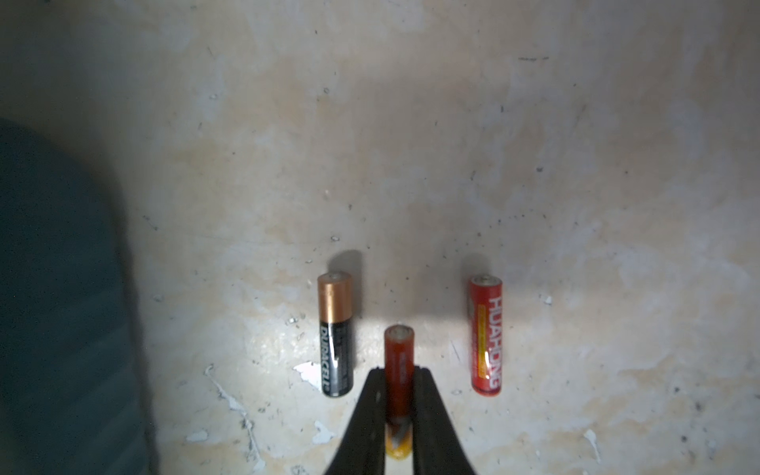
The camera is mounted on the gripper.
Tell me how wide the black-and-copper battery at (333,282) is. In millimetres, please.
~13 millimetres
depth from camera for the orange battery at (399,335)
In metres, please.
~0.082 metres
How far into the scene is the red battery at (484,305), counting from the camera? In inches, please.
~4.3 inches
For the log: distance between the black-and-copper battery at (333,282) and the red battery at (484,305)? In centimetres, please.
~6.1 centimetres
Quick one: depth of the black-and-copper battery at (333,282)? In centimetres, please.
~10.4 centimetres
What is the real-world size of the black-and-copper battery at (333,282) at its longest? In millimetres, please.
~49 millimetres
